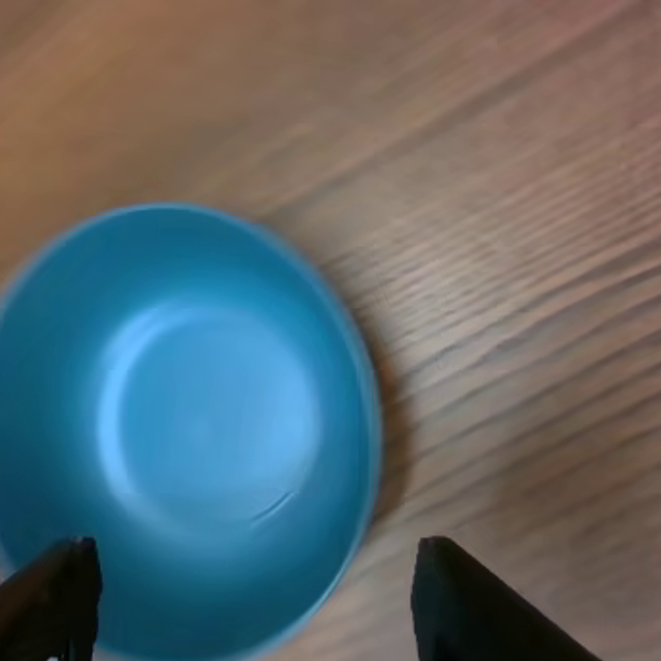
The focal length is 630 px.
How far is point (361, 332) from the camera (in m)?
0.262
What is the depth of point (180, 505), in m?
0.278
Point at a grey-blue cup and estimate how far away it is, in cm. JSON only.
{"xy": [166, 432], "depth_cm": 28.0}
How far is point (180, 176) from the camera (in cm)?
29.6
